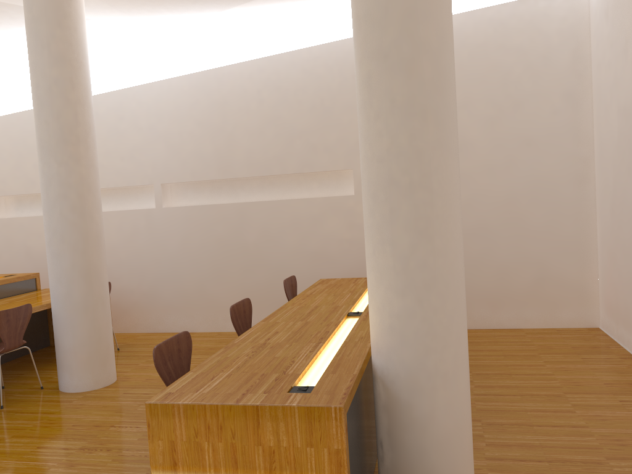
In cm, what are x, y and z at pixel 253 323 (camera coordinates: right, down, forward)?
(-67, 92, 584)

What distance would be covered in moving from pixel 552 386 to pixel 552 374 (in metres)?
0.25

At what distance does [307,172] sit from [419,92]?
11.3 ft

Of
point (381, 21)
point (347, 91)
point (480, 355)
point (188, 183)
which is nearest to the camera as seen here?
point (381, 21)

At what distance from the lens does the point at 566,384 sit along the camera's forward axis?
367 centimetres

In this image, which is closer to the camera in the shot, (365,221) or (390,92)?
(390,92)

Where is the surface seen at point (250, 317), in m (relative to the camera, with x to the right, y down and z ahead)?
(-0.45, 0.56, 3.82)

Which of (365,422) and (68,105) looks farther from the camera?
(68,105)

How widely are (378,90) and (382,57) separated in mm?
131

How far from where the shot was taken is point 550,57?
5024 millimetres

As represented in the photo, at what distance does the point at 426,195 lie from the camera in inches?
86.9

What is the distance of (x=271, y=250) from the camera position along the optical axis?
5.74 metres

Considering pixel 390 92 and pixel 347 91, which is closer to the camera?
pixel 390 92

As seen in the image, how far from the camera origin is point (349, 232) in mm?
5544

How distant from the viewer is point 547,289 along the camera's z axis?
5174mm

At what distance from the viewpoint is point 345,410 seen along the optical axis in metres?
1.93

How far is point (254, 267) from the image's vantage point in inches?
228

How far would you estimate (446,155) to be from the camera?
2237 millimetres

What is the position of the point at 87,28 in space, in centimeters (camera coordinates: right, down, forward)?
(-235, -214, 563)

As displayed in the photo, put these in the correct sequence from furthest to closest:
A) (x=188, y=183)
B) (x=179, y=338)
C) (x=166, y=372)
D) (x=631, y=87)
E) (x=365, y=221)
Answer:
(x=188, y=183) → (x=631, y=87) → (x=179, y=338) → (x=166, y=372) → (x=365, y=221)

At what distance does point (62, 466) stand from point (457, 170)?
254 centimetres

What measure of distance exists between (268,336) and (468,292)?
2915 millimetres

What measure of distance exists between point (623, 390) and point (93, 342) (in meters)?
3.74
